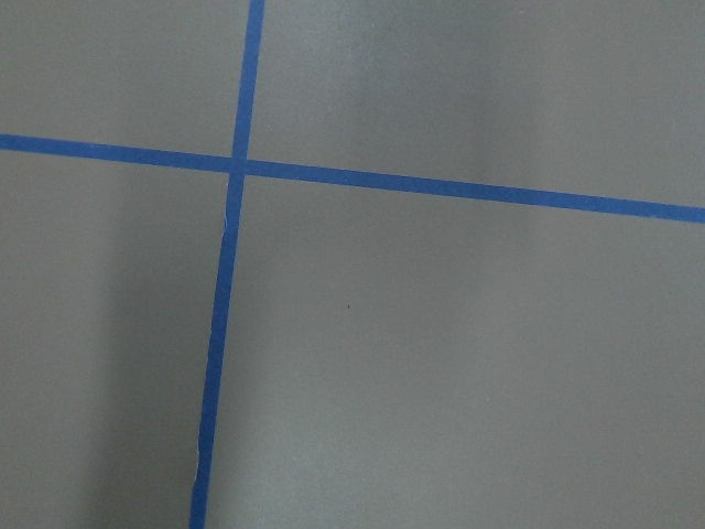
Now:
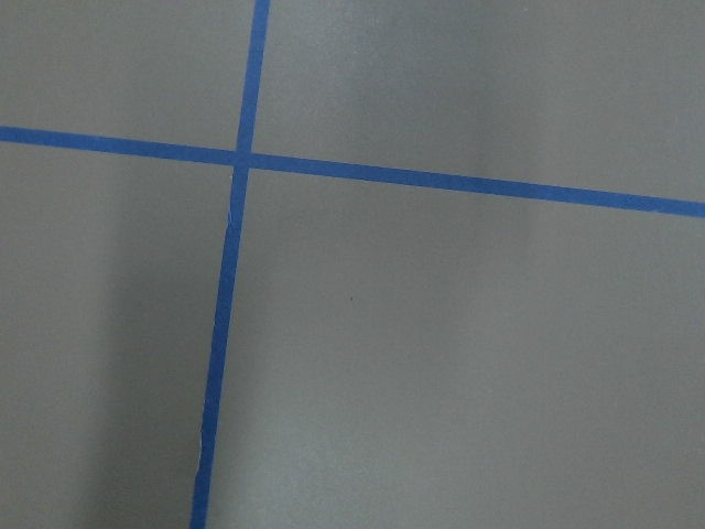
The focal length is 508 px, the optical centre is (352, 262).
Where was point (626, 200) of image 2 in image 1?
[624, 204]
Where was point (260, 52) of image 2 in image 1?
[255, 57]
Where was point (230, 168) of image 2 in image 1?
[226, 174]
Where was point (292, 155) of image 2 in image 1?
[288, 162]
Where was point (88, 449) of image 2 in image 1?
[84, 459]
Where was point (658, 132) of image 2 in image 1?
[656, 136]
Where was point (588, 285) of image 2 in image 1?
[587, 291]
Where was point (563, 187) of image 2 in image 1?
[561, 193]
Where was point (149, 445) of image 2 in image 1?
[145, 455]
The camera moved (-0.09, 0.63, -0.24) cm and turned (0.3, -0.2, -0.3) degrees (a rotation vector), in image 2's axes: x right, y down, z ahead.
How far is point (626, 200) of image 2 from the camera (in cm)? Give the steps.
Same point in image 1: (624, 204)
Lens distortion: small
Corrected for the turn = (624, 204) rotated by (-0.3, 0.2, 0.3) degrees = (626, 208)
Disparity in y = 208 - 200 = 8 px, too small to triangulate
Depth ≈ 35.0 cm
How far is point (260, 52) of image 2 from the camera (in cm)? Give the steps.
Same point in image 1: (255, 57)
Lens distortion: small
Corrected for the turn = (255, 57) rotated by (-0.3, 0.2, 0.3) degrees = (258, 60)
Disparity in y = 60 - 52 = 8 px, too small to triangulate
Depth ≈ 34.2 cm
